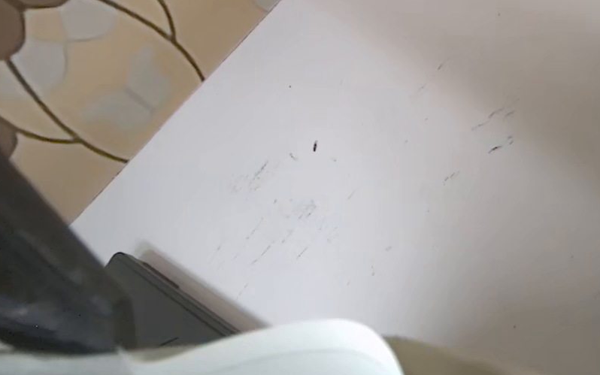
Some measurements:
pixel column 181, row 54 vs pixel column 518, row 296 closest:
pixel column 518, row 296
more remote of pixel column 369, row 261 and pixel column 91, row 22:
pixel column 91, row 22
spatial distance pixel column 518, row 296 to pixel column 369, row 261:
11.4 centimeters
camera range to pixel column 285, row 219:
43.8 centimeters
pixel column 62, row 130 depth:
62.2 centimeters
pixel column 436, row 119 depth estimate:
39.9 centimeters
